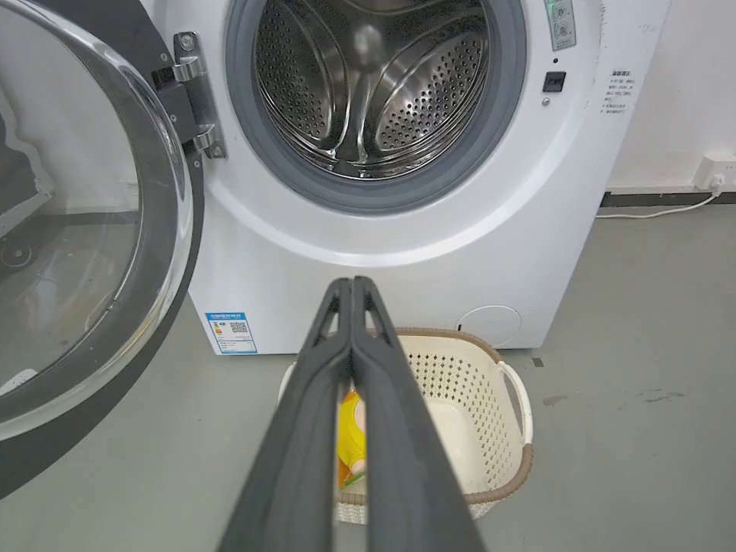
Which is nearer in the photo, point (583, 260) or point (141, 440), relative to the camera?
point (141, 440)

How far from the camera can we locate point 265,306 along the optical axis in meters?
0.618

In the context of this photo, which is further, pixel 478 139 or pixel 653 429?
pixel 653 429

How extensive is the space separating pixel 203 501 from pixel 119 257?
393 millimetres

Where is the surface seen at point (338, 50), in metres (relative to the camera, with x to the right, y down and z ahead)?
(-0.058, -0.432, 0.700)

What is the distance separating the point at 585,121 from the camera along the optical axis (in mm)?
431

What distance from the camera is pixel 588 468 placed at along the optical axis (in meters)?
0.560

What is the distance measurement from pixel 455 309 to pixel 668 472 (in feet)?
1.289

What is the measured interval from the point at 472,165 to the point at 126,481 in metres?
0.692

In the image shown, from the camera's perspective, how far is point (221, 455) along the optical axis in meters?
0.591

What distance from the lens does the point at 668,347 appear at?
2.380 ft

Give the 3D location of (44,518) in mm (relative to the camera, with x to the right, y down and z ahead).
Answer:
(-478, 360, 523)

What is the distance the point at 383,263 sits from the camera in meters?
0.566

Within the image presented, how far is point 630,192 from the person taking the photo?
1.088 metres

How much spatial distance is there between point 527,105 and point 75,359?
1.751 feet

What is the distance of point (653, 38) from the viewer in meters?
0.374

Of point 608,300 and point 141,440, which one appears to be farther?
point 608,300
